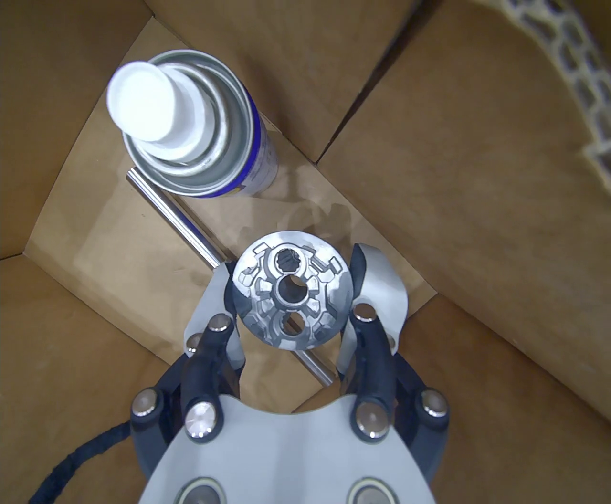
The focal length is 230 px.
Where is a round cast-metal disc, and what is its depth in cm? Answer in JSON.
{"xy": [329, 290], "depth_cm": 10.5}
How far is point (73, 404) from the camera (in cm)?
15.0
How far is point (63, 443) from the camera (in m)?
0.132
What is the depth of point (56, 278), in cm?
19.2
